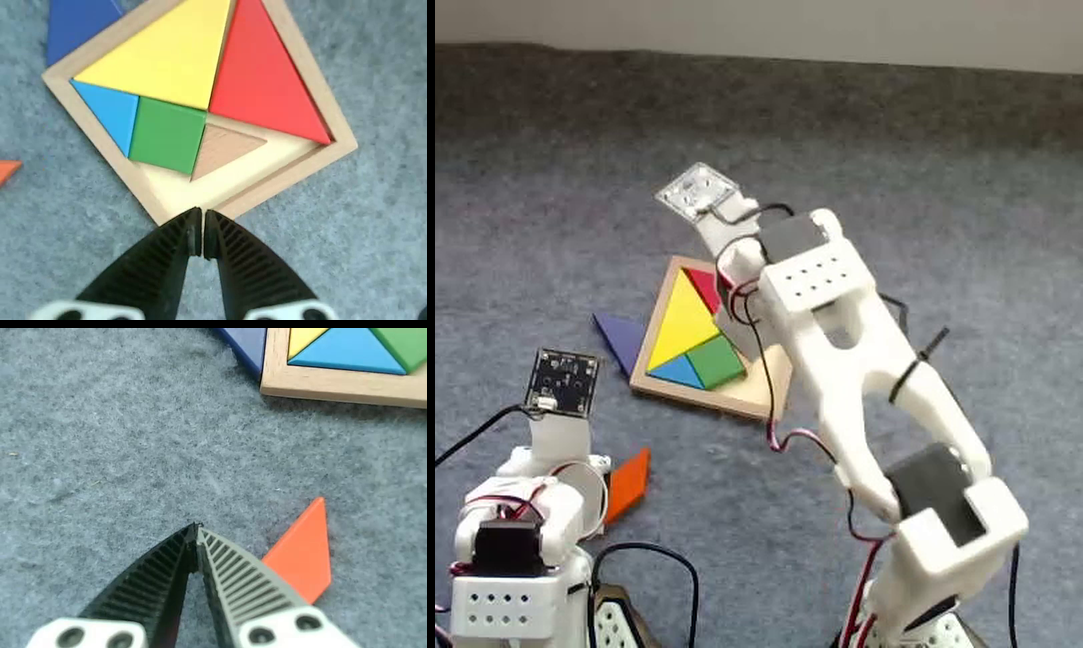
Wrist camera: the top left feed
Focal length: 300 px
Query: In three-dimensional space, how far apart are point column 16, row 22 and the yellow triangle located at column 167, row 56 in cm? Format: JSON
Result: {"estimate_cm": 7.8}
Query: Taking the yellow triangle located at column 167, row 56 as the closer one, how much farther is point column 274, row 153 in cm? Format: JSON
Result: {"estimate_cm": 2.3}
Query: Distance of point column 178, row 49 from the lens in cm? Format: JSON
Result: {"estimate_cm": 14.7}
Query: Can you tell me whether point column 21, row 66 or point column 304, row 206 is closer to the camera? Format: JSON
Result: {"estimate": "point column 21, row 66"}
